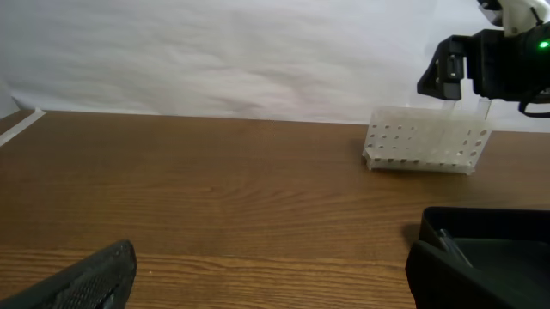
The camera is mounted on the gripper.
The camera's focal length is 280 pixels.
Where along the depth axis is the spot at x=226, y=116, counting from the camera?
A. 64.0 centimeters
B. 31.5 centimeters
A.
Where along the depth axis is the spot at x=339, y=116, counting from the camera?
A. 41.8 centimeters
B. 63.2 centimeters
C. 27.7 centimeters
B.
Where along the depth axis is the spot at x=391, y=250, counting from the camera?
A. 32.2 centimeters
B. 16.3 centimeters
A.
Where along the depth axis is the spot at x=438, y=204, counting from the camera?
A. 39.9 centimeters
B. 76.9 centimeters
A.
